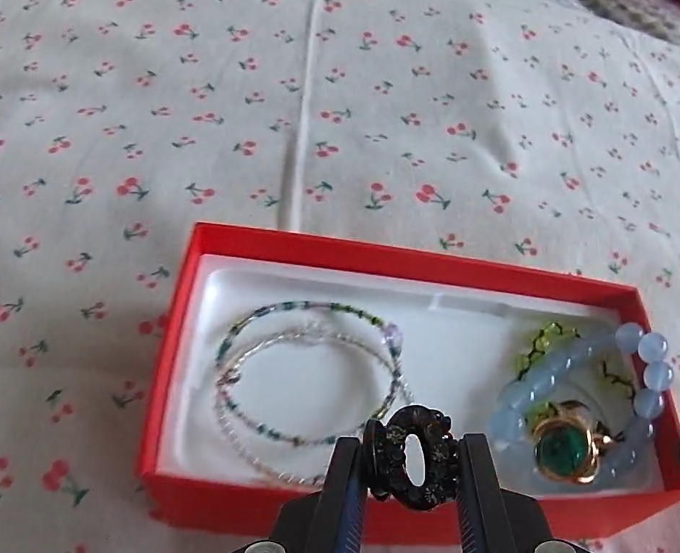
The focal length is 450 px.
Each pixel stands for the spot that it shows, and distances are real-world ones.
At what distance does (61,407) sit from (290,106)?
226 mm

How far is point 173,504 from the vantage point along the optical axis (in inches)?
5.64

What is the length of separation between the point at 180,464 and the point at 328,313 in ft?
0.253

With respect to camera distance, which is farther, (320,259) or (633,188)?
(633,188)

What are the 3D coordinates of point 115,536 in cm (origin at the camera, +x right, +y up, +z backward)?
(-8.3, -8.9, -16.0)

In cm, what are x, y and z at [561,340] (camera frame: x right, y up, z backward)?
(8.6, -2.5, -19.3)

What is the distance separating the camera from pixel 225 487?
0.128m

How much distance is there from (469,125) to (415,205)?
0.092 metres

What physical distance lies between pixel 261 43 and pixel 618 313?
0.290 meters

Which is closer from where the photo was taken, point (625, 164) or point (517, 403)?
point (517, 403)

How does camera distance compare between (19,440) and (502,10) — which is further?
(502,10)

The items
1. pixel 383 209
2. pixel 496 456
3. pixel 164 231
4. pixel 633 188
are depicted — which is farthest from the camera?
pixel 633 188

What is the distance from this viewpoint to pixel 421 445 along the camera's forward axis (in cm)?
11.2

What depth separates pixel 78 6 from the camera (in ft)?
1.113

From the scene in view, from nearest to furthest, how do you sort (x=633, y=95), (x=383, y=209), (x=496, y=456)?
(x=496, y=456)
(x=383, y=209)
(x=633, y=95)

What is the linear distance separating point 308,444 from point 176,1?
1.123ft

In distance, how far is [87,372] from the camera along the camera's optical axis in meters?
0.199

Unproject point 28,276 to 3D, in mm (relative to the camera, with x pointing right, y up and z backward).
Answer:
(-152, 2, -226)

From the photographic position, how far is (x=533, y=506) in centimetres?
8.7

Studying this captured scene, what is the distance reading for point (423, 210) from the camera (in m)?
0.277

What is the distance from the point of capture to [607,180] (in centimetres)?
33.1

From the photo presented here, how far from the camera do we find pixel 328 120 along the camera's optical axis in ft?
1.059
